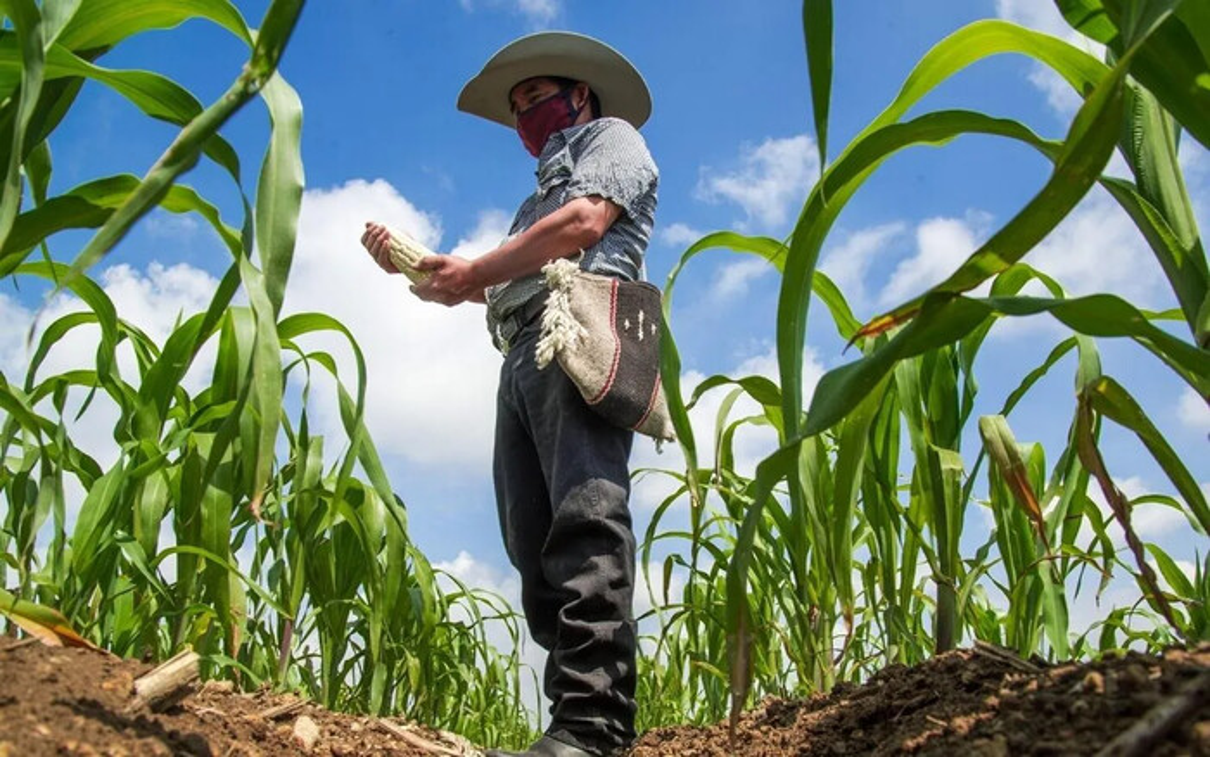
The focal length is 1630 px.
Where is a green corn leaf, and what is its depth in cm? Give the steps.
Location: (892, 142)
Opposite edges: (778, 363), (1020, 28)
Size in pixels = √((1020 − 778)² + (363 − 28)²) = 413 px
Real size ≈ 51.2 cm
Distance from the camera = focal length × real size ÷ size in pixels = 1630 × 51.2 ÷ 413 = 202.1 cm
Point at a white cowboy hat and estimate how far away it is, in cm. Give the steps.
Location: (564, 64)
Opposite edges: (467, 82), (642, 76)
Size in pixels = √((642 − 467)² + (82 − 76)²) = 175 px
Real size ≈ 34.8 cm
Distance from the camera = focal length × real size ÷ size in pixels = 1630 × 34.8 ÷ 175 = 324.1 cm
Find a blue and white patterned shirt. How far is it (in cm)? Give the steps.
Location: (585, 177)
Opposite edges: (496, 346), (636, 130)
Size in pixels = √((636 − 496)² + (346 − 130)²) = 257 px
Real size ≈ 47.2 cm
Distance from the camera = focal length × real size ÷ size in pixels = 1630 × 47.2 ÷ 257 = 299.4 cm
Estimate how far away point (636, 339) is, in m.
2.917
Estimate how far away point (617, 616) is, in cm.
279.3
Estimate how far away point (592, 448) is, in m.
2.831
